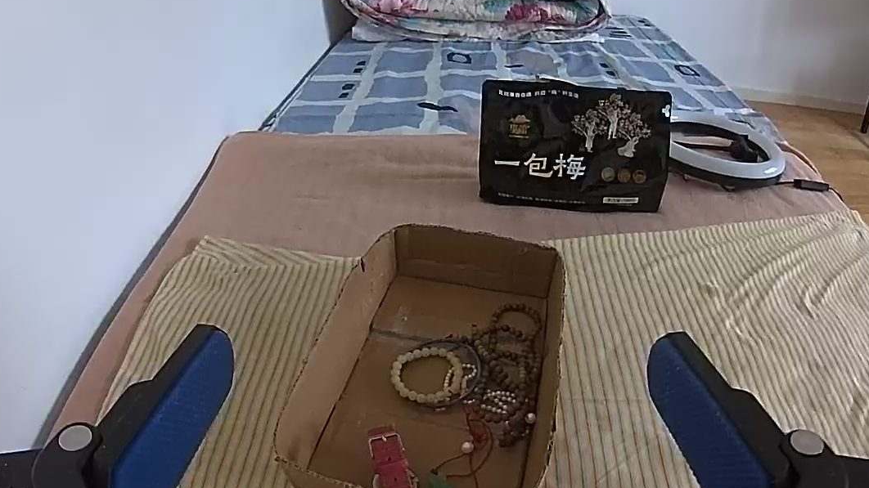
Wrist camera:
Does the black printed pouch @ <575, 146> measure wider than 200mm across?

no

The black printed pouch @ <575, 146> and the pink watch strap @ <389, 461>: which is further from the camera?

the black printed pouch

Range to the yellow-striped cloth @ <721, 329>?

421mm

